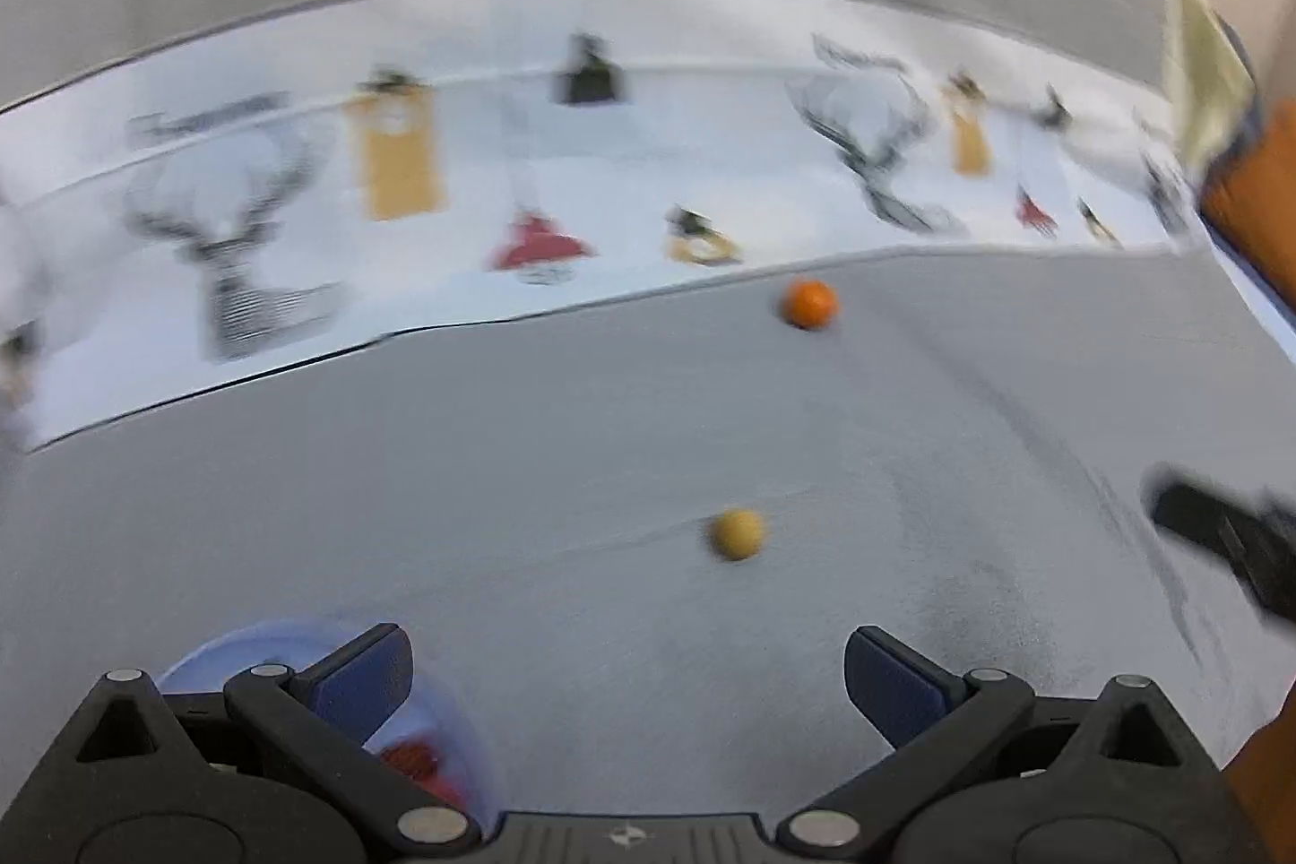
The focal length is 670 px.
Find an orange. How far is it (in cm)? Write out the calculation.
Pixel: (809, 306)
Opposite edges: (781, 304), (838, 304)
Span in pixels = 838 − 781 = 57 px
Actual span ≈ 4.4 cm
Distance from the camera = focal length × actual span / span in pixels = 670 × 4.4 / 57 = 51.7 cm
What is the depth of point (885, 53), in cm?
55.7
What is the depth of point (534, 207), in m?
0.520
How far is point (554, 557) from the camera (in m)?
0.354
